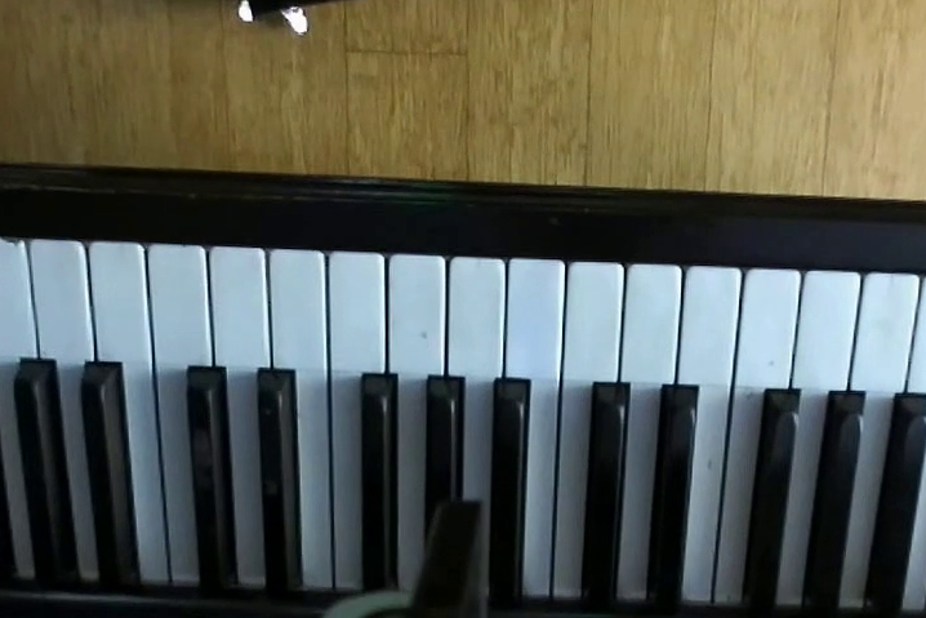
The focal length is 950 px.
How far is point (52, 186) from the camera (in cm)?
38.6
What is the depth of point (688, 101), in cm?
105.4
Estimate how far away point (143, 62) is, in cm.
104.5
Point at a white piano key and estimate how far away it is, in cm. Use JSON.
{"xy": [771, 288], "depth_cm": 37.6}
